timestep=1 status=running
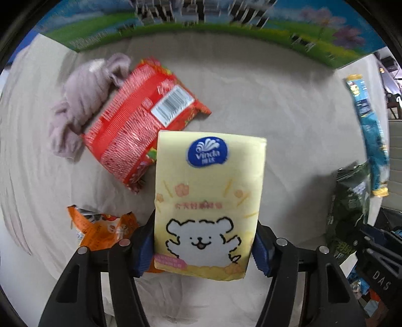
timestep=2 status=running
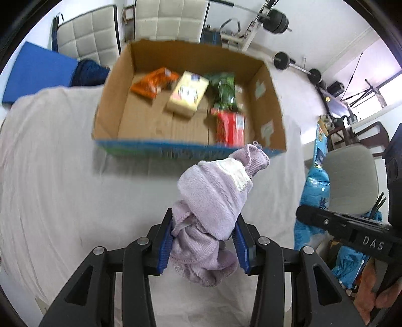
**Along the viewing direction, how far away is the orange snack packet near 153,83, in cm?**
30.5cm

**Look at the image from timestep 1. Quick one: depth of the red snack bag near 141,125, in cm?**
9.4cm

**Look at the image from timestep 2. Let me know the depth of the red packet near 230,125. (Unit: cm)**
32.1cm

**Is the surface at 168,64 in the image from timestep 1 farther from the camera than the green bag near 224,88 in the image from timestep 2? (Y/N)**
N

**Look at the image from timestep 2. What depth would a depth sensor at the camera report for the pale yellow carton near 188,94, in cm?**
30.1cm

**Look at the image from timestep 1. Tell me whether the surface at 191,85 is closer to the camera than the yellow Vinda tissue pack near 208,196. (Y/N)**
N

